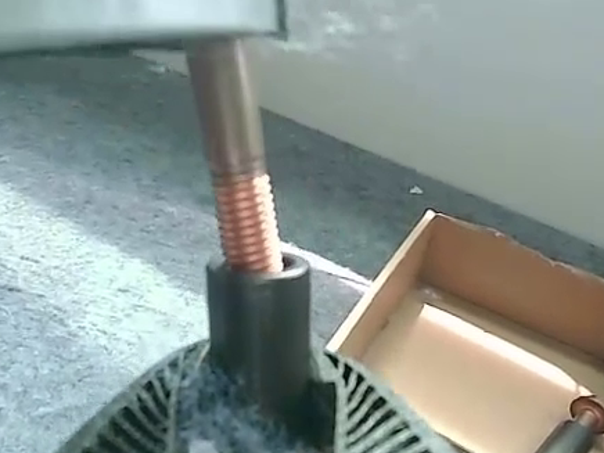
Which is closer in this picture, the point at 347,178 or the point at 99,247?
the point at 99,247

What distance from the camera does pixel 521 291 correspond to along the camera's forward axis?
1.208 ft

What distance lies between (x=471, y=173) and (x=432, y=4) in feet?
0.435

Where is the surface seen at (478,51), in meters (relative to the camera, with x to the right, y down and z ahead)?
(0.128, -0.127, 0.459)

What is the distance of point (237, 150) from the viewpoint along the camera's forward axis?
3.85 inches

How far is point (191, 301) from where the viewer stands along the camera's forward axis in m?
0.354

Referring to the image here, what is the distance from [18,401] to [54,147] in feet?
0.782

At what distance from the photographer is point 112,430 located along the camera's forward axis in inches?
3.71

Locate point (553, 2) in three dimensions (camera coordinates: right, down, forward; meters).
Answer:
(0.167, -0.149, 0.420)

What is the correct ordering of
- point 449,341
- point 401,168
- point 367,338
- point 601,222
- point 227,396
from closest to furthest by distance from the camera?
1. point 227,396
2. point 367,338
3. point 449,341
4. point 601,222
5. point 401,168

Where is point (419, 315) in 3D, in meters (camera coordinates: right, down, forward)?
(0.069, 0.053, 0.369)

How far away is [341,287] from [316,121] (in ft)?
0.711

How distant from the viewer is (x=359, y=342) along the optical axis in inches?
12.26

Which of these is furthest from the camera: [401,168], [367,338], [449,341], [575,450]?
[401,168]

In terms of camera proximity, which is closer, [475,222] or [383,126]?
[475,222]

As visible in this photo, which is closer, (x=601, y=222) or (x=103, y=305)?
(x=103, y=305)

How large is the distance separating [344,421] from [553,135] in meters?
0.408

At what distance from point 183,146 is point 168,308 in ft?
0.621

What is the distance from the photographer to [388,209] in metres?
0.466

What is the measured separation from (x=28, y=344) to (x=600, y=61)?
390mm

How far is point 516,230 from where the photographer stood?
47.1 centimetres

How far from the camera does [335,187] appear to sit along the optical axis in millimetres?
482

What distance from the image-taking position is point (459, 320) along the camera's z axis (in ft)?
1.219
